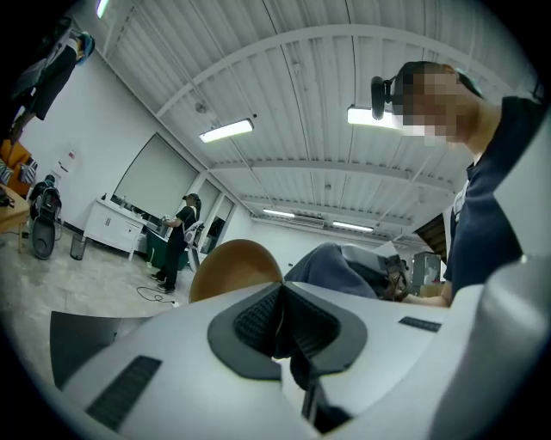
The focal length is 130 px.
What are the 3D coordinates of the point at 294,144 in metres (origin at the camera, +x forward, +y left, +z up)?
(2.127, -0.302, 1.336)

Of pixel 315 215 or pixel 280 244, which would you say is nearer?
pixel 315 215

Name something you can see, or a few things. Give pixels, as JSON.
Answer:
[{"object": "bowl", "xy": [232, 266]}]

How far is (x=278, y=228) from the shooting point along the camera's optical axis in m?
5.488

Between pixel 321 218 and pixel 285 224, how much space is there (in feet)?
4.640

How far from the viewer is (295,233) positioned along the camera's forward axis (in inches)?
203.91

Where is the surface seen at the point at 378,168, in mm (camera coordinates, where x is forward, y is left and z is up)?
(1861, -1757, 887)

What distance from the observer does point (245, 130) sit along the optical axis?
5.517ft

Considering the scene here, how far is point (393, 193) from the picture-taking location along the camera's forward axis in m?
2.240

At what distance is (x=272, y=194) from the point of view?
13.537ft

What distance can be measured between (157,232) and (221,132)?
9.923ft

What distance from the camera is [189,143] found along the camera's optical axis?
2626mm

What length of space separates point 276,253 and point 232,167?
362.8 centimetres

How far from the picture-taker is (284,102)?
4.734ft

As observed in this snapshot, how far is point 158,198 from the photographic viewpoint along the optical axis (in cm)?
251.0

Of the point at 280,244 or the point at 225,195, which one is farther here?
the point at 280,244

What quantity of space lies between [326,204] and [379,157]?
205.4cm

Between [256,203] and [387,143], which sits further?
[256,203]
